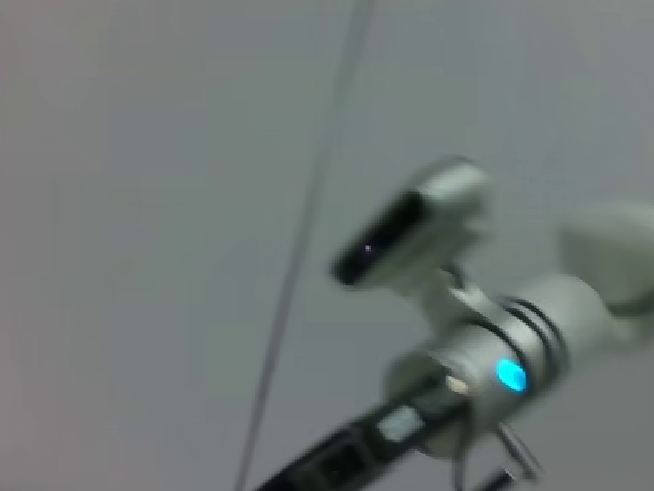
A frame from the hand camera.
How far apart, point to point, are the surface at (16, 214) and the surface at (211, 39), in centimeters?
24.4 centimeters

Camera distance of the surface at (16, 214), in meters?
0.868 meters

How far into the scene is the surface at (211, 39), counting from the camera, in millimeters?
853 millimeters

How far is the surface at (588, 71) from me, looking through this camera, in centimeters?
80.5 centimeters

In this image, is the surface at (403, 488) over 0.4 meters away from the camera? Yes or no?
yes

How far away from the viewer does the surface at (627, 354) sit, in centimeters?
78.2 centimeters

